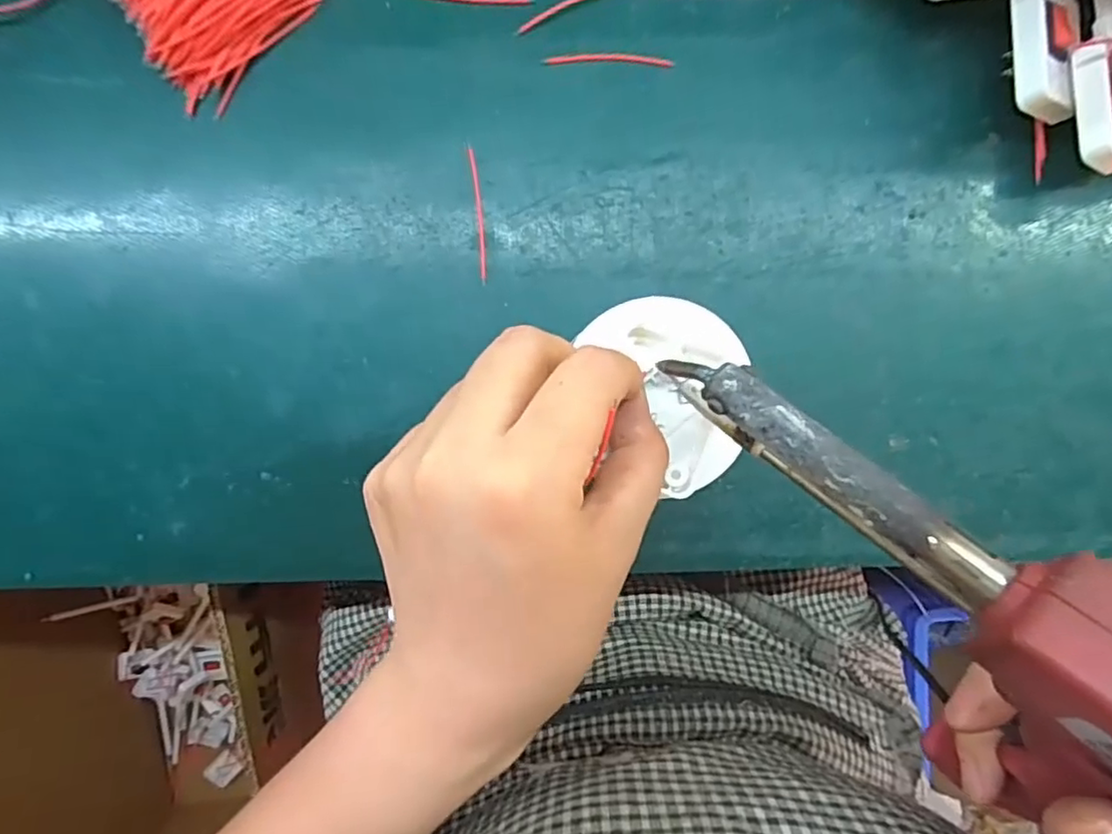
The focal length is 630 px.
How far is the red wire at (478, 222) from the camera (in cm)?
26.4
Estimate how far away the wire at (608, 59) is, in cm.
25.9
